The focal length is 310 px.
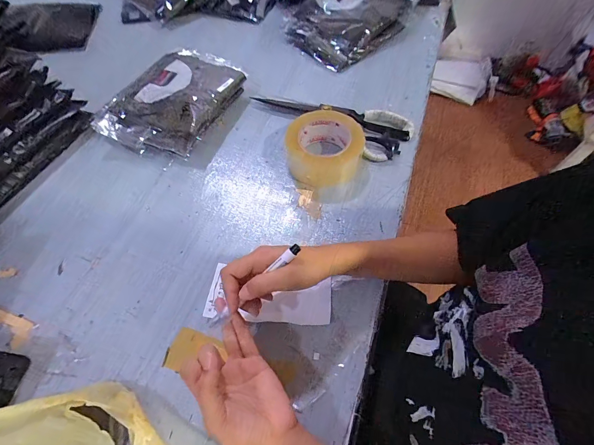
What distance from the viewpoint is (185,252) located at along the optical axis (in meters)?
0.44

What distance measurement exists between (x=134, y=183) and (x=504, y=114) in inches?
63.16

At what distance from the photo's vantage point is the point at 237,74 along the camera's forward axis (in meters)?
0.58

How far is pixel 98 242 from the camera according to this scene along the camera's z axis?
0.44 m

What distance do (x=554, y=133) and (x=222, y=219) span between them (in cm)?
152.6

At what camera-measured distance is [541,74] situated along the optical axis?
1523 millimetres

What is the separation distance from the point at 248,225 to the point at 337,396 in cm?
24.8

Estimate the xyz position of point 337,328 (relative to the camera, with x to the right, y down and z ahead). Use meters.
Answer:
(0.049, 0.128, 0.372)

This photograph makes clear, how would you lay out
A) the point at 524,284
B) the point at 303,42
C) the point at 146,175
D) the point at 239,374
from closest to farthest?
the point at 524,284, the point at 239,374, the point at 146,175, the point at 303,42

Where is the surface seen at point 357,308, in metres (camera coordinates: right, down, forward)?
(0.076, 0.108, 0.386)

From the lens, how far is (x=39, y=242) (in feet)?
1.48

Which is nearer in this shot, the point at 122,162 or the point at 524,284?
the point at 524,284

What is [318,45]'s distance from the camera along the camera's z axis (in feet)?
2.15

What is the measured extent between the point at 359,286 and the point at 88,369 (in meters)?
0.34

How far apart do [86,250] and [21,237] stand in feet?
0.35

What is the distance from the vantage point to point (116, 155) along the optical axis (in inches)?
21.07

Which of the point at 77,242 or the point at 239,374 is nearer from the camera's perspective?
the point at 239,374

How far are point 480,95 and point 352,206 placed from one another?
1.45 m

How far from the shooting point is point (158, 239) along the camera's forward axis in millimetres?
447

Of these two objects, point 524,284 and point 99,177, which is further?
point 99,177

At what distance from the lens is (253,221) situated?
457 mm

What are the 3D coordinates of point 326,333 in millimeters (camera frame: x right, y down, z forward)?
(35, 133, 369)

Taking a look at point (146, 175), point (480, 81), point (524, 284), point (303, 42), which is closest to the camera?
point (524, 284)
